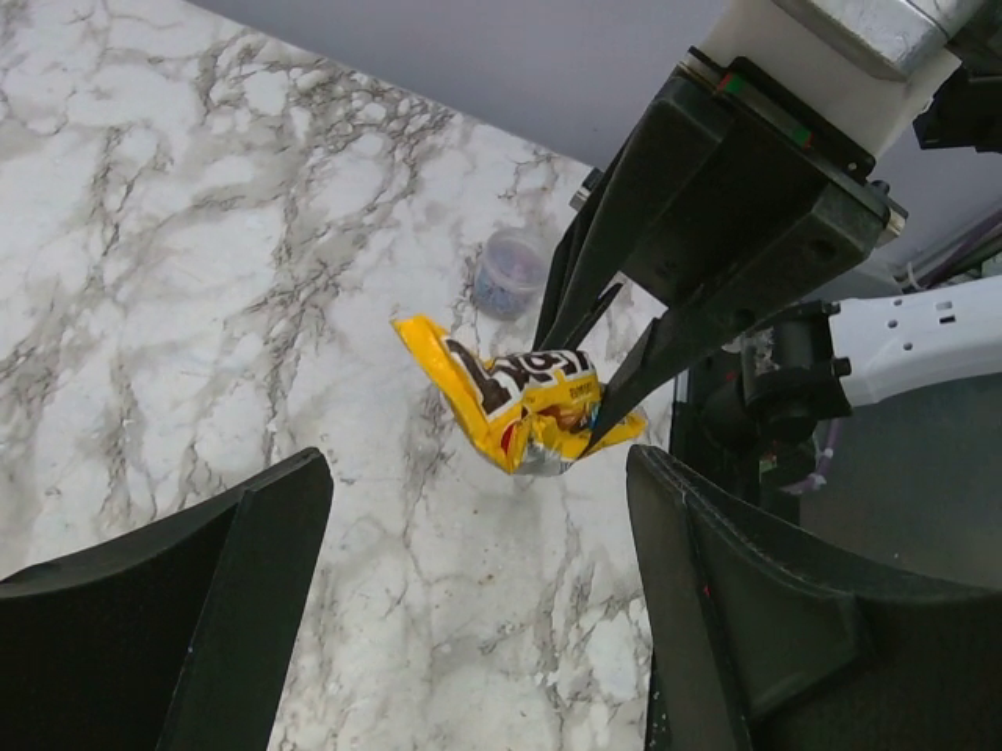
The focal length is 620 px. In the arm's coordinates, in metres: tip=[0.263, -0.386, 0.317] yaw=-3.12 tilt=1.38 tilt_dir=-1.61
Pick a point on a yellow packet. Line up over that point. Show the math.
Yellow packet: pixel (523, 407)
Going straight down, the gripper lands at: (361, 620)
Offset right in the image ≈ 0.015 m
Offset up in the image ≈ 0.021 m
Image right, in the arm's axes = (cos(yaw), sin(yaw)) = (cos(-3.12), sin(-3.12)) = (-1.000, -0.022)
Image up, in the arm's axes = (-sin(yaw), cos(yaw)) = (0.022, -1.000)
Move = offset right × image right + offset up × image up = 0.015 × (-1.000, -0.022) + 0.021 × (0.022, -1.000) = (-0.015, -0.021) m
New position = tip + move = (0.263, -0.386) + (-0.015, -0.021) = (0.248, -0.407) m
Length of the move = √((-0.015)² + (-0.021)²) = 0.026 m
Already lined up (within 0.02 m)? 0.026 ≥ 0.02, so no
